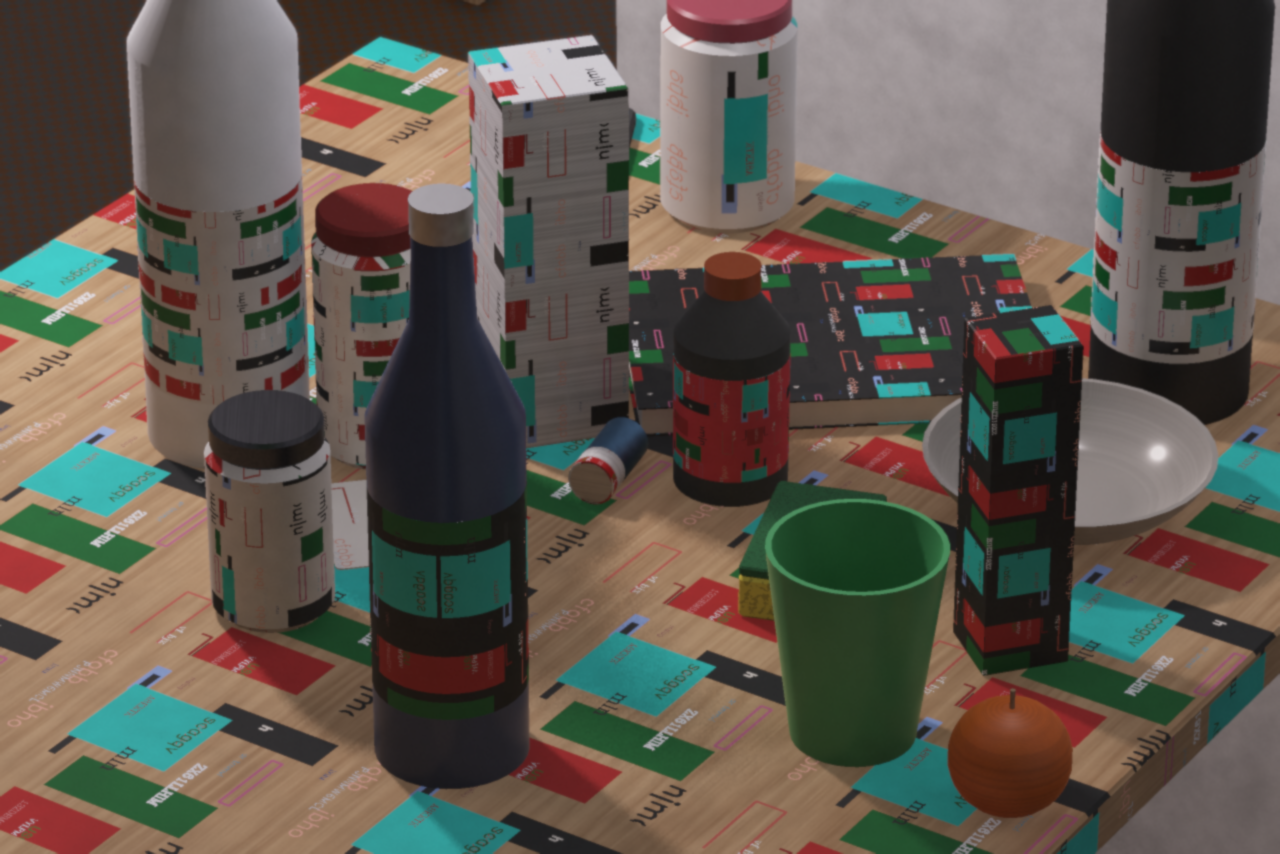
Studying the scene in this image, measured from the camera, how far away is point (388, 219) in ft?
8.916

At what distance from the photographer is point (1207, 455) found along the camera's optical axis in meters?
2.732

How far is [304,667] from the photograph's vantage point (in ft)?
8.567

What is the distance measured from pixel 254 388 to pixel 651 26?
2.604ft

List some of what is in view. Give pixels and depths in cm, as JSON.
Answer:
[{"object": "bottle", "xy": [731, 388], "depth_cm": 271.0}, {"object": "box", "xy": [1017, 488], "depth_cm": 255.4}]

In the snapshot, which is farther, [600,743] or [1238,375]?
[1238,375]

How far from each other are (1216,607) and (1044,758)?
22.9 cm

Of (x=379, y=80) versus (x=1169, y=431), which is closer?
(x=1169, y=431)

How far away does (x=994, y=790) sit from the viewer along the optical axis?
246.8 cm

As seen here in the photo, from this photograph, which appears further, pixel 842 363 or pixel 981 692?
pixel 842 363

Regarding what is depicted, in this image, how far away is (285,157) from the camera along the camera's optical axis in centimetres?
270.9

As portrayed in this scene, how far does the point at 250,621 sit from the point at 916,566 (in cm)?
34.4

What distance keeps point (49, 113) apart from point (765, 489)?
2.308m

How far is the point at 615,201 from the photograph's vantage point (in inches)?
107.87

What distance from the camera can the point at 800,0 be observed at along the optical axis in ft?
11.162

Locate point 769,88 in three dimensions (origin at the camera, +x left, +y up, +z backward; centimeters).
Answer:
(-7.4, 19.2, -296.6)

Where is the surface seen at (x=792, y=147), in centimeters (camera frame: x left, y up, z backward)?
(-8.8, 16.1, -300.7)

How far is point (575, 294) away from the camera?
2760 mm
